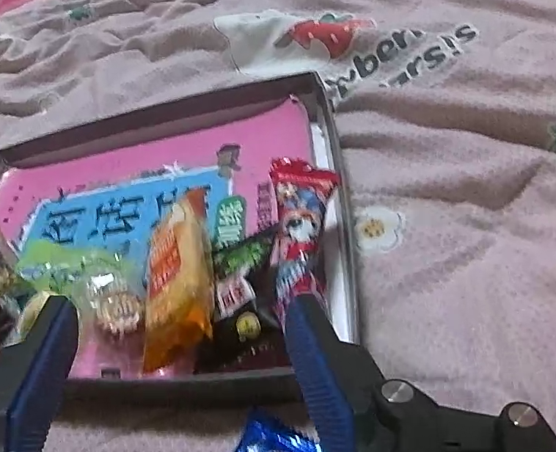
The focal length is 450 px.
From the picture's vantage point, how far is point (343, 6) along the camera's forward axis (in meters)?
0.41

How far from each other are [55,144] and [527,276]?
373 millimetres

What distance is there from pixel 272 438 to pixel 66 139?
310 mm

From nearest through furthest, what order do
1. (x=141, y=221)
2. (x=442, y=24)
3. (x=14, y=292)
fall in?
(x=14, y=292)
(x=141, y=221)
(x=442, y=24)

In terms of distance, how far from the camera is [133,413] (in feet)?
0.67

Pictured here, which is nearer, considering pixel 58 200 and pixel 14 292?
pixel 14 292

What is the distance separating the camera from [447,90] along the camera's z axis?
0.28m

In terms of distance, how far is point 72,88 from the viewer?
0.46 metres

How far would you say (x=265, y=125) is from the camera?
327 millimetres

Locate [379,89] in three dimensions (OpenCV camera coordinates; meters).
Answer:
(0.075, -0.094, 0.304)

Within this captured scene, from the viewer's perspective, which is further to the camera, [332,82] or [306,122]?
[332,82]

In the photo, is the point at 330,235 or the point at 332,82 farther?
the point at 332,82

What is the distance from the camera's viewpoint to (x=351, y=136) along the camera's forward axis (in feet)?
0.99

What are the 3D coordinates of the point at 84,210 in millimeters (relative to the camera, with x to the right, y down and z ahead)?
(-145, -11, 318)

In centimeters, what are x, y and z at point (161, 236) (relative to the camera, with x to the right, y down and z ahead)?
(-6.0, 0.6, 22.8)

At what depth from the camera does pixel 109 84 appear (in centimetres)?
42.8

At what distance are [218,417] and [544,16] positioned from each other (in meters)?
0.39

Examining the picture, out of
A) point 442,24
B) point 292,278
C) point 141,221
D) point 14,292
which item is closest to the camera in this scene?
point 292,278

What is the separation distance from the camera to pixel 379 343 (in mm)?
200

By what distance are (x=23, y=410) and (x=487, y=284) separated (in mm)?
200

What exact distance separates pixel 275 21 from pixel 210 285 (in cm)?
28.2

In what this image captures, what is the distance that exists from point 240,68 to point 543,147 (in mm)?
280

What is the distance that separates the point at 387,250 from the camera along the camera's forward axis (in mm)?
237
